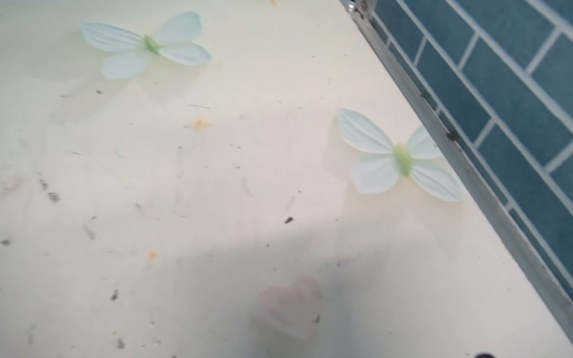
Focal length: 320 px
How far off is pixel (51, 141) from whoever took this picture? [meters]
0.234
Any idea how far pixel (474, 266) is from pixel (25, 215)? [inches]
11.1
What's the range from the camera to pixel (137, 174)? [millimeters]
223
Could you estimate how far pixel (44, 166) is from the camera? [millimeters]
223
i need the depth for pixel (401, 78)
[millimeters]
343
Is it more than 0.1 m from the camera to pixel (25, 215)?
yes
